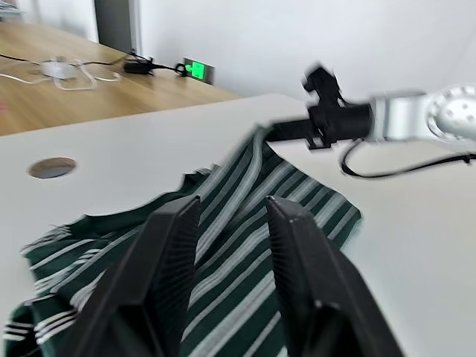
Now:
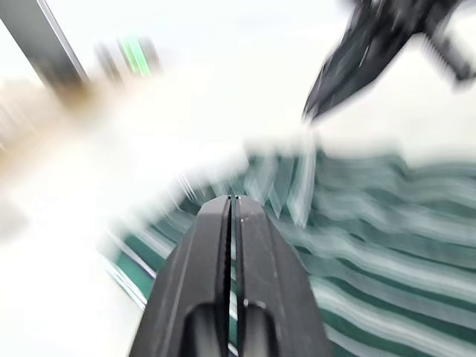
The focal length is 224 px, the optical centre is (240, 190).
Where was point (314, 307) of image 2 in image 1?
on the gripper
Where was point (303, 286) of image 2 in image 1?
on the gripper
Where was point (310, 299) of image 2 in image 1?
on the gripper
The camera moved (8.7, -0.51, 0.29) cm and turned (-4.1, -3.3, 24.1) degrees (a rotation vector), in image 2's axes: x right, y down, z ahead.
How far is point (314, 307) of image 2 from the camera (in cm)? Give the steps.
Same point in image 1: it moves with the camera, so can't triangulate
Depth by eye: about 5.5 cm
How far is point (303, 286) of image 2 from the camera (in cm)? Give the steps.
Same point in image 1: it moves with the camera, so can't triangulate
Depth by eye: about 5.8 cm
